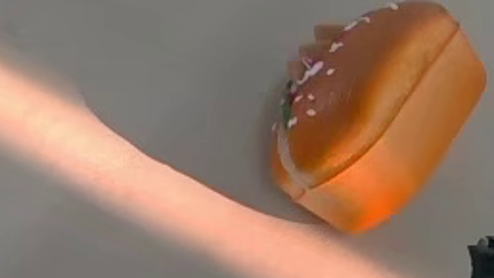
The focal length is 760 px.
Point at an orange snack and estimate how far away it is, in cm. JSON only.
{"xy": [385, 87], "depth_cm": 20.6}
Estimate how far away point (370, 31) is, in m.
0.219
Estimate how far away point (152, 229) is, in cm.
21.3
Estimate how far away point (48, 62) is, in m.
0.236
